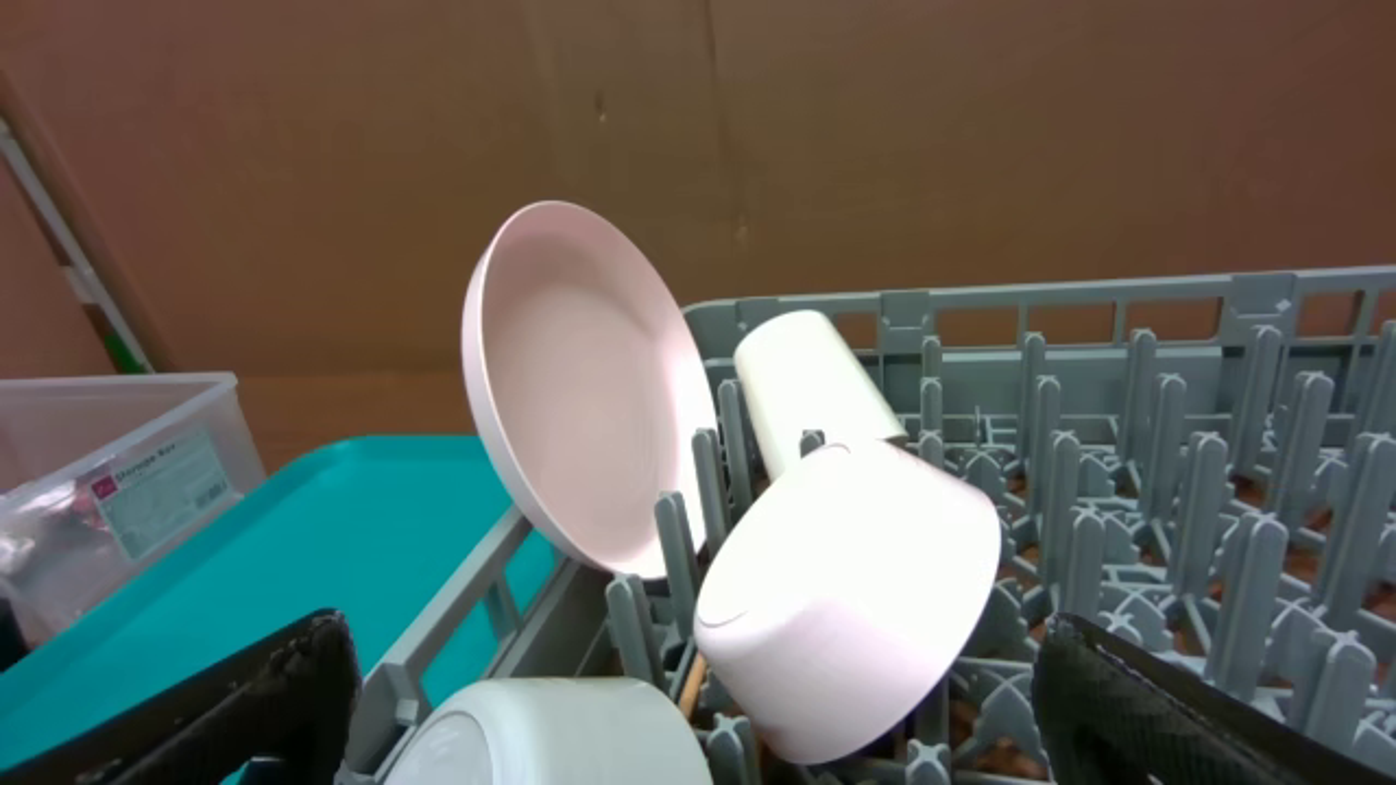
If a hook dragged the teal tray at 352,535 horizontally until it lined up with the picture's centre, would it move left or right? right
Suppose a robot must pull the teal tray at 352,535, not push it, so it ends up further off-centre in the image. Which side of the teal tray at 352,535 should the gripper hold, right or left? left
